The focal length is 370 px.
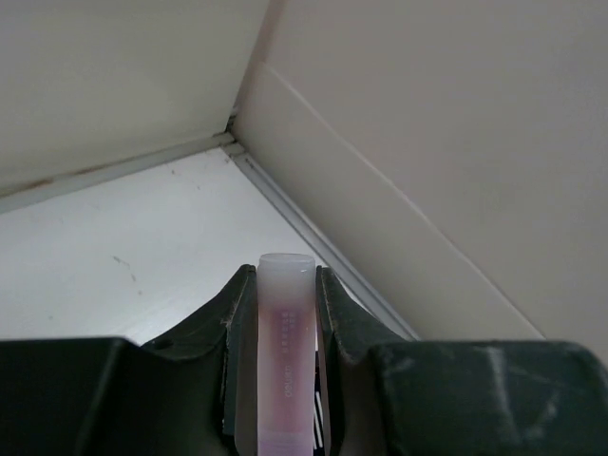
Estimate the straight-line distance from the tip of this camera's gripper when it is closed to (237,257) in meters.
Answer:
0.407

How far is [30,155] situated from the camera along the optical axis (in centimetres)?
45.1

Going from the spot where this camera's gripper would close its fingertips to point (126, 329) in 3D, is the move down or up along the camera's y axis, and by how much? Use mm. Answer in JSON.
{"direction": "down", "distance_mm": 93}

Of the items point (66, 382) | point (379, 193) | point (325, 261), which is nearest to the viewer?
point (66, 382)

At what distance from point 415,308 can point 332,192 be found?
0.245 meters

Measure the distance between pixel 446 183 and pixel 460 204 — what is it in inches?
1.41

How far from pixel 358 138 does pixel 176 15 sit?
296mm

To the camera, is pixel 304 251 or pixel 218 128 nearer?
pixel 304 251

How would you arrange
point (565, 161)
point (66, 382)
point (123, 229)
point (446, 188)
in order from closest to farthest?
point (66, 382) < point (565, 161) < point (123, 229) < point (446, 188)

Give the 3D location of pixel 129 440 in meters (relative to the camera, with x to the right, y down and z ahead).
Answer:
(-0.021, 0.024, 0.043)

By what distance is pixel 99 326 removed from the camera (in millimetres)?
409

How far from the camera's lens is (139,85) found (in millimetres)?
489

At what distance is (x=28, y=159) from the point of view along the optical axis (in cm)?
45.4

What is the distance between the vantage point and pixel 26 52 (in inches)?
14.28

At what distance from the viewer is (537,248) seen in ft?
1.592

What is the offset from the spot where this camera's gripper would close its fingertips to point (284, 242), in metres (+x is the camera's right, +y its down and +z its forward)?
(-0.030, -0.001, 0.454)

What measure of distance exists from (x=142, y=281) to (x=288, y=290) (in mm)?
379

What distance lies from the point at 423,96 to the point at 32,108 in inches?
18.56

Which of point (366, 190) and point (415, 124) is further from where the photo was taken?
point (366, 190)

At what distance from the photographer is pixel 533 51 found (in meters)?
0.407

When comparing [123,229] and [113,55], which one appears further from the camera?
[123,229]

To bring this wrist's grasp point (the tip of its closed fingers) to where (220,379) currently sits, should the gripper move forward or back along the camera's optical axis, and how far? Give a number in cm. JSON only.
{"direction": "back", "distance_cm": 7.6}

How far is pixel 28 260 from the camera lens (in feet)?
1.364

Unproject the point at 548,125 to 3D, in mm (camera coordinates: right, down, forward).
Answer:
(280, -125, 426)

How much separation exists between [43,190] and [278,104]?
1.231 feet

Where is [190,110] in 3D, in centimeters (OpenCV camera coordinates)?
(-18.9, -19.9, 60.1)

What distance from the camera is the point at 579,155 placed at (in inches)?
16.54
